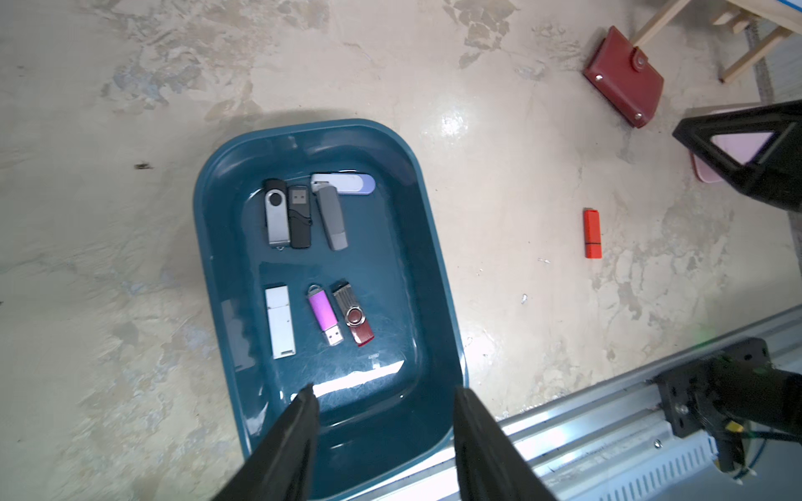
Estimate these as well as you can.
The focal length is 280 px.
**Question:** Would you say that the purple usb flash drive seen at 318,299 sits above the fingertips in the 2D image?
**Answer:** Yes.

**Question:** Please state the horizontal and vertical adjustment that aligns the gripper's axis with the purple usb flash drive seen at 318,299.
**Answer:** It's 6.3 centimetres to the left and 6.6 centimetres down in the gripper's frame.

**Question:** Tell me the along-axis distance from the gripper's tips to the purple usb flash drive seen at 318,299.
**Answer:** 14.0 centimetres ahead.

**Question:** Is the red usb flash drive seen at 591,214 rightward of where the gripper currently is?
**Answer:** yes

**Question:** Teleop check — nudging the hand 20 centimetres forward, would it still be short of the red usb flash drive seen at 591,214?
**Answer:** yes

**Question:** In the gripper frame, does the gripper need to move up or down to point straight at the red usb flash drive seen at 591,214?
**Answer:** To aim directly at the red usb flash drive seen at 591,214, the end effector must shift, in its own frame, down.

